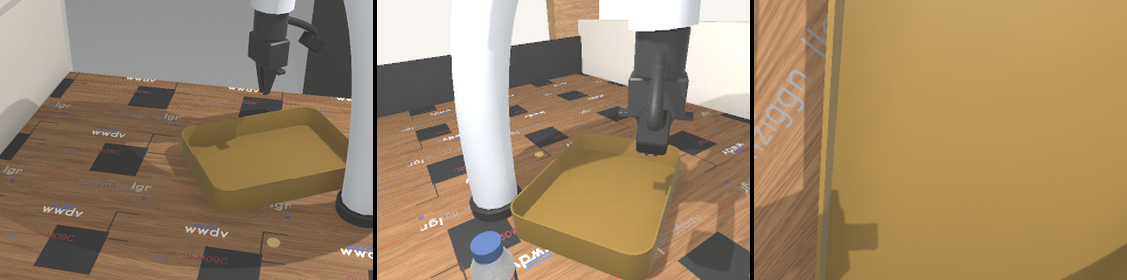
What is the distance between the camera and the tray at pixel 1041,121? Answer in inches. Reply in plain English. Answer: The distance between the lens and the tray at pixel 1041,121 is 8.1 in.
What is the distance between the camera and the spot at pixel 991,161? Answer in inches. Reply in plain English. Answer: The distance between the lens and the spot at pixel 991,161 is 8.4 in.
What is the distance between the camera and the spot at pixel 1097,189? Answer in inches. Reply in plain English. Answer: The distance between the lens and the spot at pixel 1097,189 is 9.1 in.
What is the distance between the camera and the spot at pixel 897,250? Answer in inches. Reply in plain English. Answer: The distance between the lens and the spot at pixel 897,250 is 9.3 in.
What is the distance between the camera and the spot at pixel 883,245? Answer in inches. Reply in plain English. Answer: The distance between the lens and the spot at pixel 883,245 is 9.2 in.
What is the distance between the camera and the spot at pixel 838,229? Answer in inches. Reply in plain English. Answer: The distance between the lens and the spot at pixel 838,229 is 8.7 in.
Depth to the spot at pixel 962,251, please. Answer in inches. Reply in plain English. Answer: Relative to the camera, the spot at pixel 962,251 sits at a depth of 9.6 in.
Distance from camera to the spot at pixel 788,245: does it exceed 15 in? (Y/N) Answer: N
